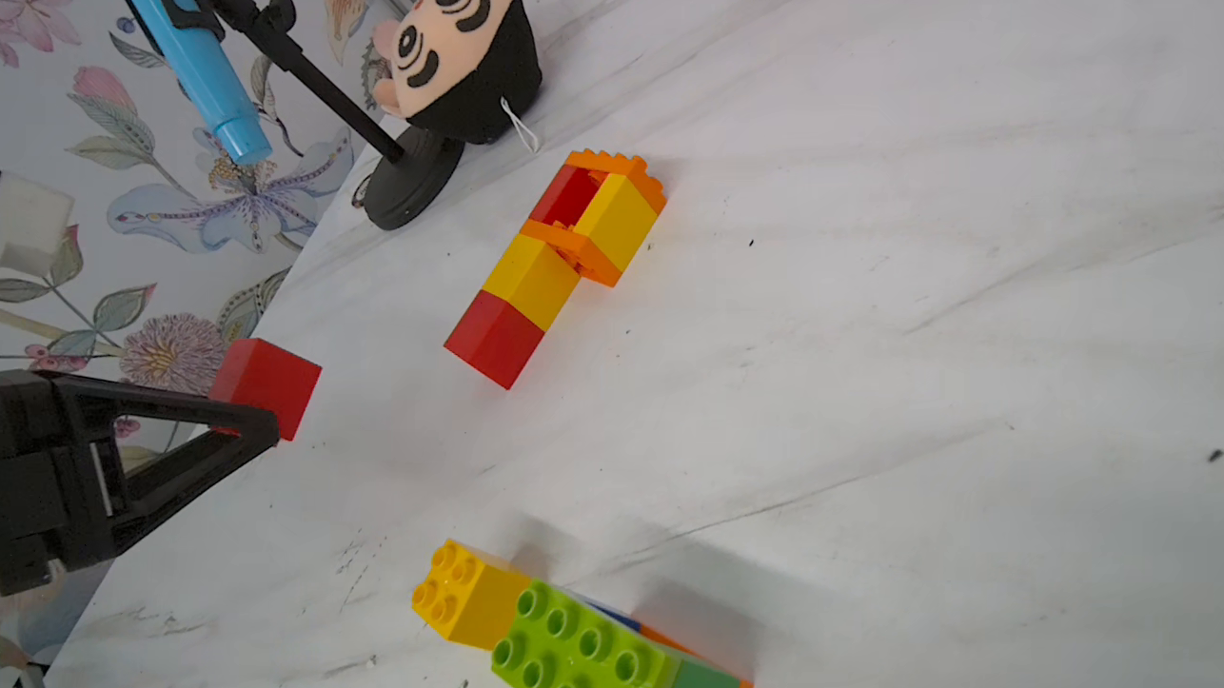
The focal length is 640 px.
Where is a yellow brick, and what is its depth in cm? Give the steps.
Pixel: (532, 280)
Edges: (502, 258), (566, 300)
Size in pixels = sqrt((566 - 502)**2 + (300 - 258)**2) = 77 px
Real size ~ 4.2 cm
Depth = focal length * real size / size in pixels = 640 * 4.2 / 77 = 34.9 cm
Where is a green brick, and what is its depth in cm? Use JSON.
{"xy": [596, 677], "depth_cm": 19.2}
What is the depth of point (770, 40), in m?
0.381
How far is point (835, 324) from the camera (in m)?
0.273
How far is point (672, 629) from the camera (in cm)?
25.2
